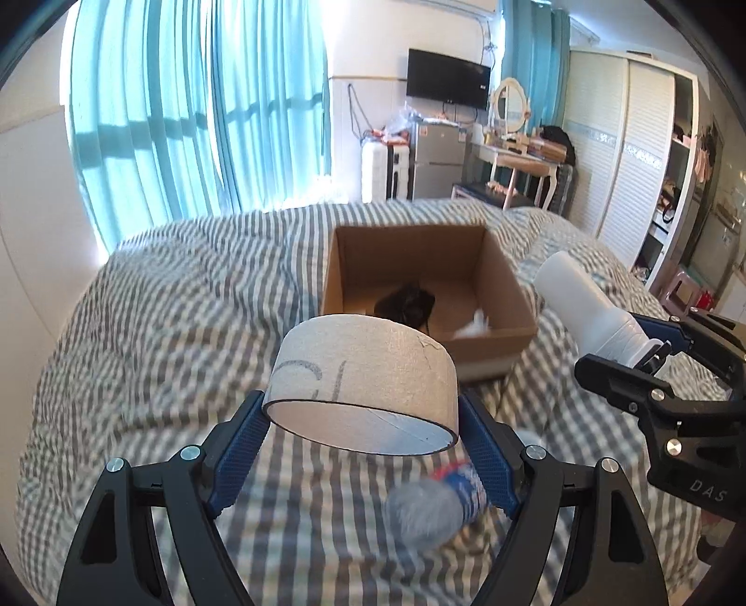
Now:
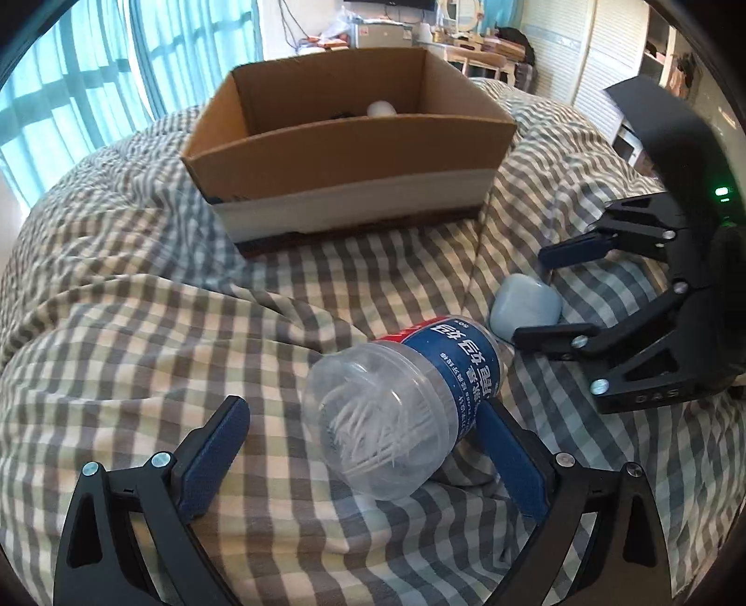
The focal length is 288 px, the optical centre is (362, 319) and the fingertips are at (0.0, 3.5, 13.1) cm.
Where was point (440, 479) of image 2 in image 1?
[452, 547]
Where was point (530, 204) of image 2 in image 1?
[541, 372]
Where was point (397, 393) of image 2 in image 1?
[434, 502]
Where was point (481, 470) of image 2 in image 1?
[477, 544]
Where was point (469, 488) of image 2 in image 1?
[467, 553]
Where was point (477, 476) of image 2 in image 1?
[473, 548]
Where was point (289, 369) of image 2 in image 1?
[374, 481]
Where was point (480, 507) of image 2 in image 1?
[472, 564]
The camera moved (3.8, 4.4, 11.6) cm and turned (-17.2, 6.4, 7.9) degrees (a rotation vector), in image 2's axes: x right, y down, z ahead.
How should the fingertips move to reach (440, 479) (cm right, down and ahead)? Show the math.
Match in image 1: (452, 547)
Lens distortion: too large to triangulate
Depth ≈ 12.7 cm
Right of the camera ≈ 4.0 cm
Down from the camera ≈ 8.2 cm
From the fingertips = (right, down, depth) - fingertips = (4.0, 8.2, 12.7) - (0.0, 3.5, 13.1) = (4.0, 4.7, -0.4) cm
Between the fingers? no
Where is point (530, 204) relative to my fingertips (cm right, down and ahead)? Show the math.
Match in image 1: (541, 372)
Lens distortion: too large to triangulate
Depth ≈ 20.6 cm
Right of the camera ≈ 14.8 cm
Down from the camera ≈ -10.1 cm
From the fingertips = (right, down, depth) - fingertips = (14.8, -10.1, 20.6) - (0.0, 3.5, 13.1) = (14.8, -13.6, 7.5) cm
Between the fingers? no
